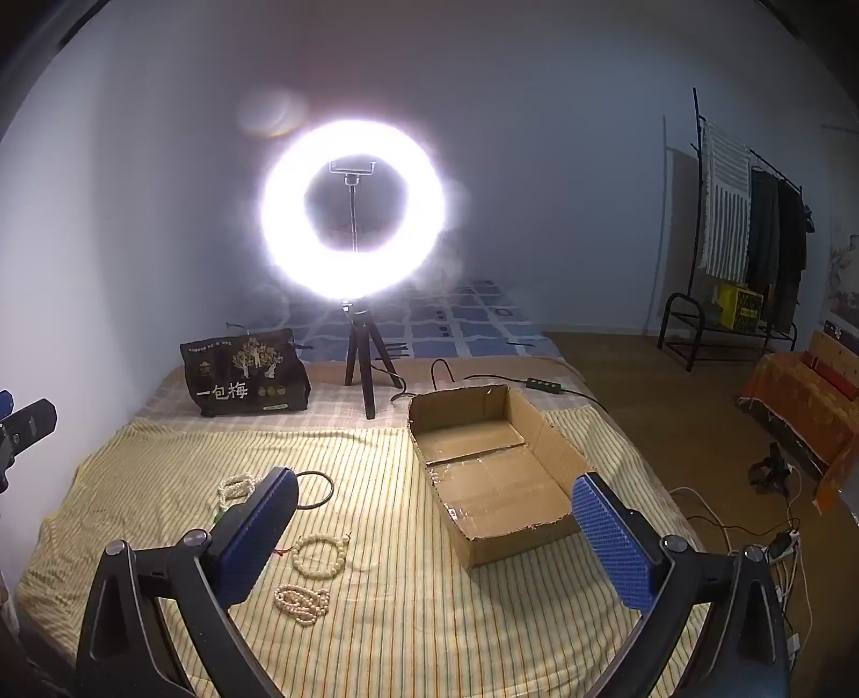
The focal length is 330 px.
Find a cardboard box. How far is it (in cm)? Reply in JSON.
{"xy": [499, 469], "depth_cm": 42.7}
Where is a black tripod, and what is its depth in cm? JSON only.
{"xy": [365, 331], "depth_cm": 54.8}
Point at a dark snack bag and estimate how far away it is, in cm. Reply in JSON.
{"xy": [240, 374], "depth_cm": 52.2}
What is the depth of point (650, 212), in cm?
156.7
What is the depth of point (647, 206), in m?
1.552
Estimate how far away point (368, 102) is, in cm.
129.4
